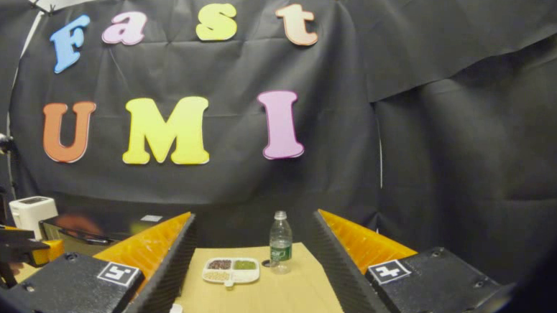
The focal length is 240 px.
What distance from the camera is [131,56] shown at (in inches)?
31.21

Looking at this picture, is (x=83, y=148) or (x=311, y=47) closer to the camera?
(x=83, y=148)

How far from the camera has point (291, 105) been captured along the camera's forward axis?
0.936 m

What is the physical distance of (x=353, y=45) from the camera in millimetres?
999

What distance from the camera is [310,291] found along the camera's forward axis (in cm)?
50.3

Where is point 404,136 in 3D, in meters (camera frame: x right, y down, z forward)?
(0.500, -0.073, 0.817)

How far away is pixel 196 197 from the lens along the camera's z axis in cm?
85.5

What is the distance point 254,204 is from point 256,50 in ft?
2.487

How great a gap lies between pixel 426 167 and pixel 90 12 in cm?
181.8

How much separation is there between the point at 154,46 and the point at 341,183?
1095 millimetres

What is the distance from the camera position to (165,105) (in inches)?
33.43

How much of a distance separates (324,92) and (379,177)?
19.77 inches

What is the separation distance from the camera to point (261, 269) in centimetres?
62.9

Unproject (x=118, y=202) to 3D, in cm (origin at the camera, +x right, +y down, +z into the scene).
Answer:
(-63.2, 24.1, 76.2)

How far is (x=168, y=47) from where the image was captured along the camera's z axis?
85.3 cm

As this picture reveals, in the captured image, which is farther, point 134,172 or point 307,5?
point 307,5

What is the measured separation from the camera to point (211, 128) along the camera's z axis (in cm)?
88.6

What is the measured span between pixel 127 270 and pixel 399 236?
0.991m

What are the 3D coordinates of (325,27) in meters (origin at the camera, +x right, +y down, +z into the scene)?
(0.260, -0.725, 0.987)

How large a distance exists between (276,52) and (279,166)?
0.570m

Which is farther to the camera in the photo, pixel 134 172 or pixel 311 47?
pixel 311 47
